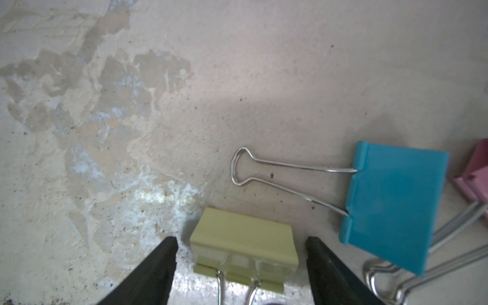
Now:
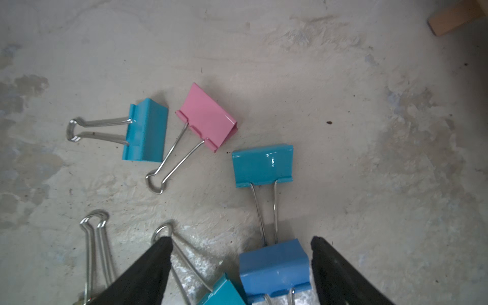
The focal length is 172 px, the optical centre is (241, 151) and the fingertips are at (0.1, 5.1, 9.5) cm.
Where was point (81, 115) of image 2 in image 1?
[252, 141]
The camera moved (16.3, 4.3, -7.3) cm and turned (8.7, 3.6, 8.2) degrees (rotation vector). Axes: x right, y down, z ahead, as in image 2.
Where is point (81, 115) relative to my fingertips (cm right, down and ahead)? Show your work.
In image 1: (252, 141)
Lens distortion: small
Without the rotation = (252, 141) rotated by (-8.7, -3.6, -8.2) degrees = (242, 166)
Disparity in x = 242 - 81 = 161 px
Pixels from centre = 242 - 241 = 1 px
Depth = (focal length * move right - pixels from centre * move ahead) / disparity = (172 * 16.3 - 1 * (-7.3)) / 161 = (2803.6 - (-7.3)) / 161 = 2810.9 / 161 = 17.5 cm
Right of the camera ~ -16.3 cm
Down from the camera ~ -3.4 cm
From the fingertips = (right, down, depth) - fingertips = (-16.3, -3.4, 17.5) - (0.1, 5.1, 9.5) = (-16.4, -8.5, 8.0) cm
Would the fingertips close on that exact spot? no
